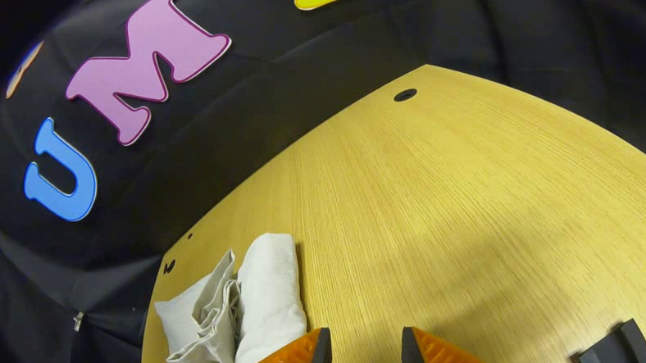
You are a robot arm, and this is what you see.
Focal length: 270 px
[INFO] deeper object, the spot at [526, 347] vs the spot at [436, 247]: The spot at [436, 247].
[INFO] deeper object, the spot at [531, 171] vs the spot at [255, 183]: The spot at [255, 183].
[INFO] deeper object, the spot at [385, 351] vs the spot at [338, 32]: The spot at [338, 32].
